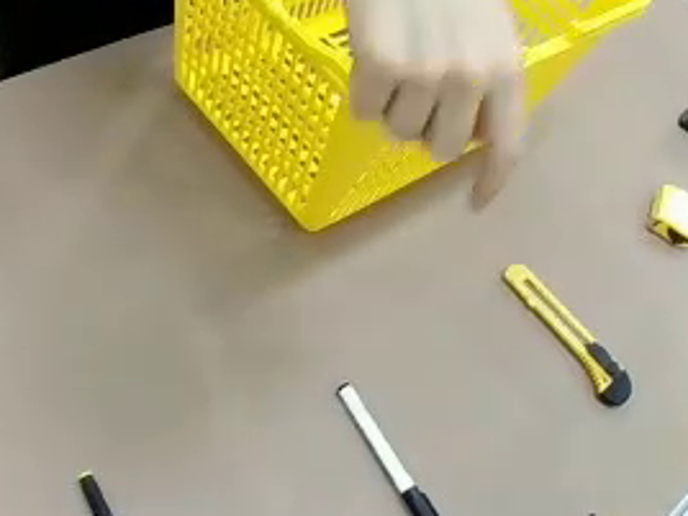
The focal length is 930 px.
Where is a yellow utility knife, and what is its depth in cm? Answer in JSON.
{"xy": [571, 337], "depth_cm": 72.6}
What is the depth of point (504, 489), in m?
0.644
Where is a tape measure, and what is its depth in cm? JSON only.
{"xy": [681, 211], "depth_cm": 82.9}
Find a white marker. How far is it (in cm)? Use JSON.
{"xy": [394, 473], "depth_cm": 62.5}
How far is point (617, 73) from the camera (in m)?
0.965
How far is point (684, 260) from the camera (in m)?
0.830
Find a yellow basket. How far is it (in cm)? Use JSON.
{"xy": [268, 73], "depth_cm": 63.2}
